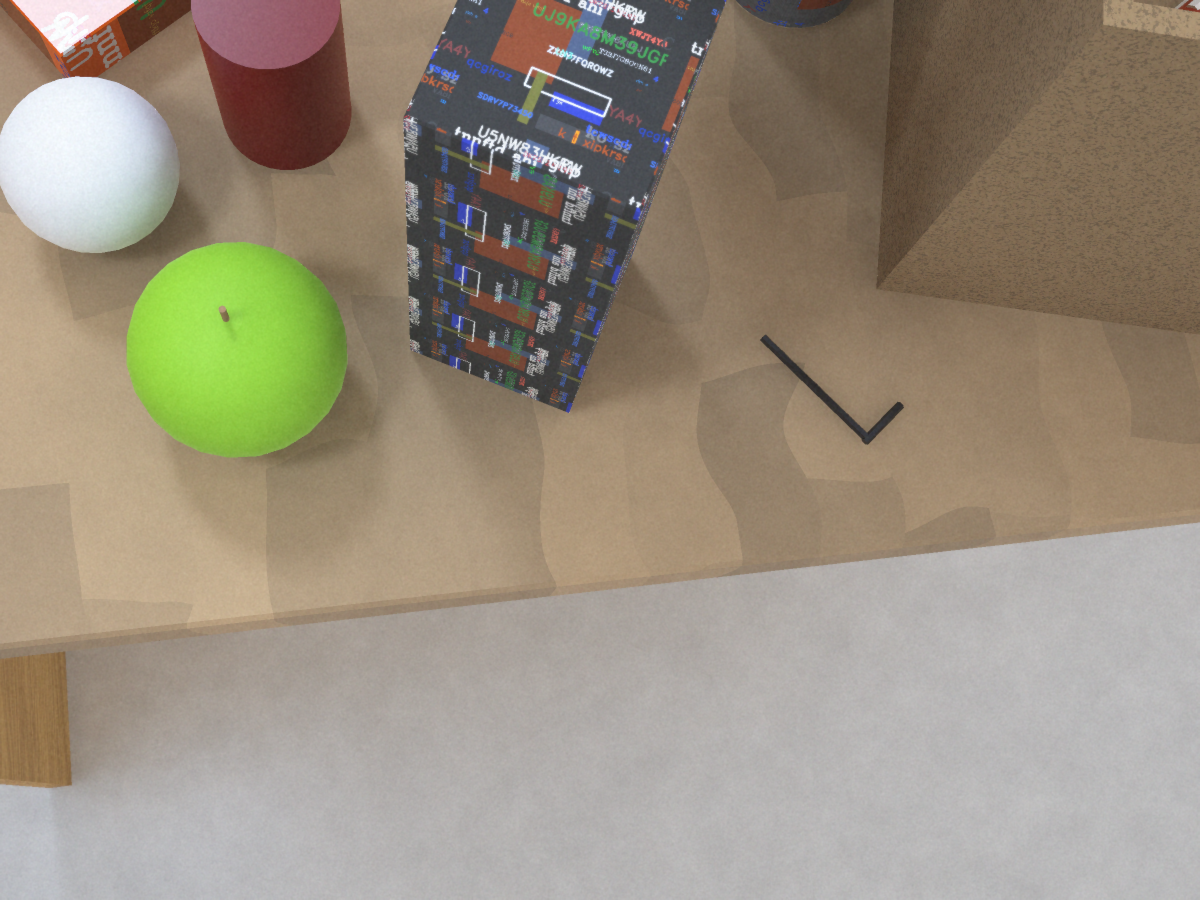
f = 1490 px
Q: How far do you reckon the ball at pixel (88,164) is from the cylinder at pixel (278,76)?
A: ~7.6cm
Q: How far do you reckon the spot at (766,889) is from the box at pixel (539,176)?
A: ~117.5cm
Q: How far do you reckon the hex key at pixel (829,400) is from the spot at (97,184)?
A: ~29.9cm
Q: How far do you reckon the spot at (558,363) is from the spot at (64,81)?
A: ~21.3cm
Q: How far do you reckon the spot at (1168,801) is from the spot at (202,640)?
A: ~98.6cm
